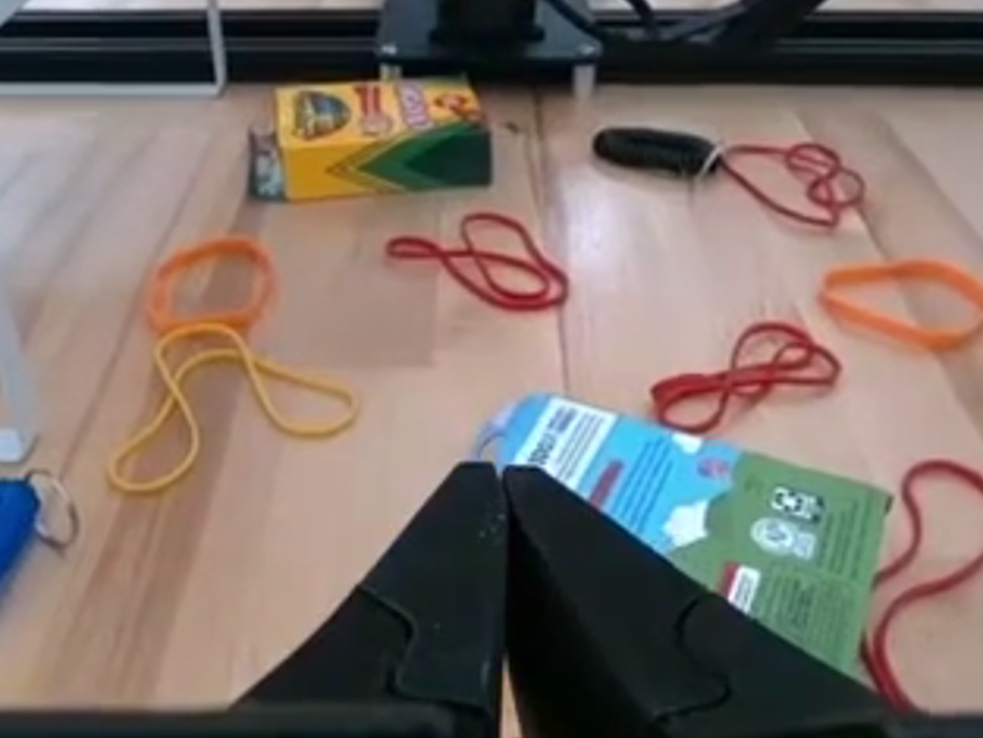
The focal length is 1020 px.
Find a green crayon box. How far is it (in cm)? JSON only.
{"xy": [717, 507], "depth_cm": 26.5}
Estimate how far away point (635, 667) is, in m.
0.064
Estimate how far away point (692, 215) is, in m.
0.449
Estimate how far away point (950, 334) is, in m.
0.368
